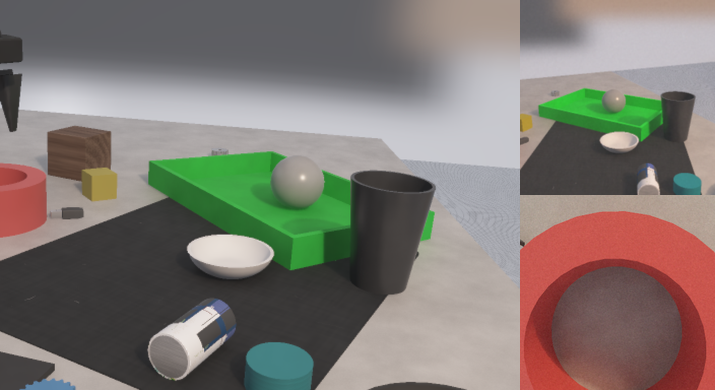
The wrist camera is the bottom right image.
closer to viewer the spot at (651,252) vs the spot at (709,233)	the spot at (651,252)
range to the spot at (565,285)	15 centimetres
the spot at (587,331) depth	17 centimetres
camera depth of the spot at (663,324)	17 centimetres
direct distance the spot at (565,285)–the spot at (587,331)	3 centimetres
